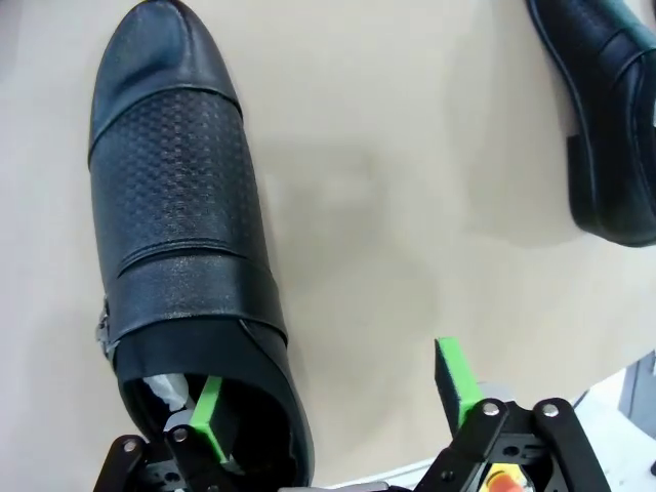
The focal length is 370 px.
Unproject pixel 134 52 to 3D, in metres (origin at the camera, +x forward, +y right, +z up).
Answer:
(0.143, -0.094, 0.096)

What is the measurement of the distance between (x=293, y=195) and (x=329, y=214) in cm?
2.3

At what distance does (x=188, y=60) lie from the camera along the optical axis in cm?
14.5

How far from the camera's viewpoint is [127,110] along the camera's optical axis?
0.457ft

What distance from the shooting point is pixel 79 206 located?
0.179 metres

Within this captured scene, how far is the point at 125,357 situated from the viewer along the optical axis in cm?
11.3

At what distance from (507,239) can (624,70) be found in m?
0.140

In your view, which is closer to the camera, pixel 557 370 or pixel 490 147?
pixel 490 147

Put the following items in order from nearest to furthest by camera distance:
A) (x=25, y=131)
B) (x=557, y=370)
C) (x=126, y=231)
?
(x=126, y=231), (x=25, y=131), (x=557, y=370)

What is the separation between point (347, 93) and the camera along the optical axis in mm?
197

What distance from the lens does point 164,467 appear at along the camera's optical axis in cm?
8.5

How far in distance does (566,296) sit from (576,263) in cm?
2.7

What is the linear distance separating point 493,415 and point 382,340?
14.2 centimetres

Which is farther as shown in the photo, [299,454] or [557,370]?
[557,370]

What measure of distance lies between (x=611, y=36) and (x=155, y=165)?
264 mm

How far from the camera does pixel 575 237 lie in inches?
9.69

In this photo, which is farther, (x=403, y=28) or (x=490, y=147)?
(x=490, y=147)

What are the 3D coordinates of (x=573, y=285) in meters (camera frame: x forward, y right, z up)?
(0.254, 0.194, -0.026)

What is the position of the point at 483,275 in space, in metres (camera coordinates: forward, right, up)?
(0.234, 0.101, -0.015)

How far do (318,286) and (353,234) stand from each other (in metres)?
0.036

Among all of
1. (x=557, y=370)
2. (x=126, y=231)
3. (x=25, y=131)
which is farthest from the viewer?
(x=557, y=370)

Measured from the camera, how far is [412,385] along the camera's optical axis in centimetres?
24.0

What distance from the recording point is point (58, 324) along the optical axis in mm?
187
